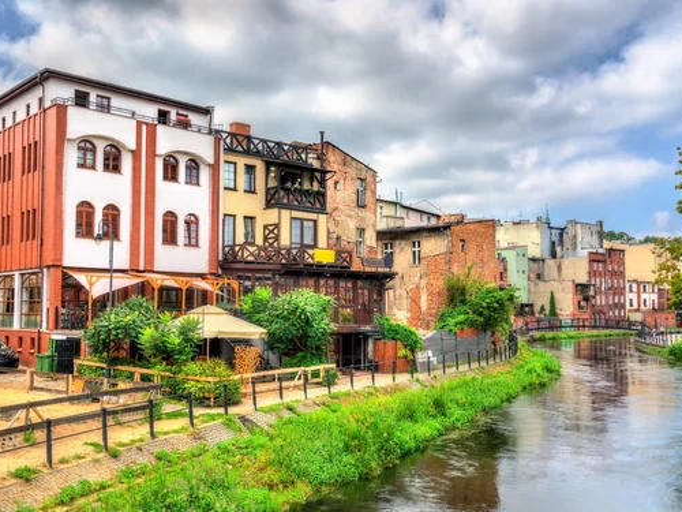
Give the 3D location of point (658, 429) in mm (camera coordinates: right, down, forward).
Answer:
(11027, 6029, 25923)

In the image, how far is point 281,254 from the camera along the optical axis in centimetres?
3583

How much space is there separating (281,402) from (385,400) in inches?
188

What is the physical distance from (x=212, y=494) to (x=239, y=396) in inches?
287

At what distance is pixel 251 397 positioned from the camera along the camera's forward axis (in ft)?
74.2

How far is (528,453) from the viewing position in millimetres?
21882

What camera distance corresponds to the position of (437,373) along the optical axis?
33.3 m

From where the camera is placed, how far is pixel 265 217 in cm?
3985

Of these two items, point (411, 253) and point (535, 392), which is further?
point (411, 253)

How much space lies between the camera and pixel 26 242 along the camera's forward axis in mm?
33505

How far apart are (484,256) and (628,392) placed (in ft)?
62.0

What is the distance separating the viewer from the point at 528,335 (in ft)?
264

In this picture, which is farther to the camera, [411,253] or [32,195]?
[411,253]

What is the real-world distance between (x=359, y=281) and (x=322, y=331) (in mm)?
10551

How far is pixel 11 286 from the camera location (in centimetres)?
3539

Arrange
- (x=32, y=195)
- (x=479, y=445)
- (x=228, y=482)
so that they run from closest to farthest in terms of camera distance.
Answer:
(x=228, y=482) < (x=479, y=445) < (x=32, y=195)

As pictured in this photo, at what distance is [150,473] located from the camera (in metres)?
14.8

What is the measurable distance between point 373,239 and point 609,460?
28806mm

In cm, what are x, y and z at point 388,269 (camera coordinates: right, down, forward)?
(286, 83, 4479)

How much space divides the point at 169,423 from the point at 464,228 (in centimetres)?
3711

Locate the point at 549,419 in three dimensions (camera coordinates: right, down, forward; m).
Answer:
(7.79, 6.14, 27.79)

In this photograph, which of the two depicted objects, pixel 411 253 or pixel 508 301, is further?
pixel 411 253

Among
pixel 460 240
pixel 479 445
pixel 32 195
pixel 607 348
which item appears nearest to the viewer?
pixel 479 445
